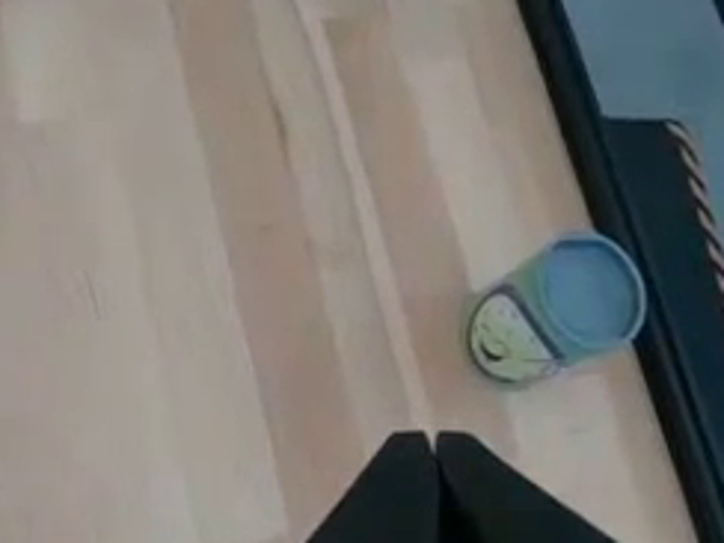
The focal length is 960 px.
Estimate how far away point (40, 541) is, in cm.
44.0
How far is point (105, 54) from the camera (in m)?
0.529
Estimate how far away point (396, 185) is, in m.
0.569
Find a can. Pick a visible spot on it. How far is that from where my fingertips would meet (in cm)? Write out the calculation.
Where the fingertips would meet: pixel (417, 486), depth ≈ 10.9 cm
Can: pixel (565, 310), depth ≈ 48.3 cm
Ahead = object depth − fingertip depth = 48.3 − 10.9 = 37.4 cm
Right of the fingertips ≈ 11.1 cm
Down from the fingertips ≈ -2.5 cm
Total distance = √(ahead² + right² + down²) = √(37.4² + 11.1² + (-2.5)²) = 39.1 cm
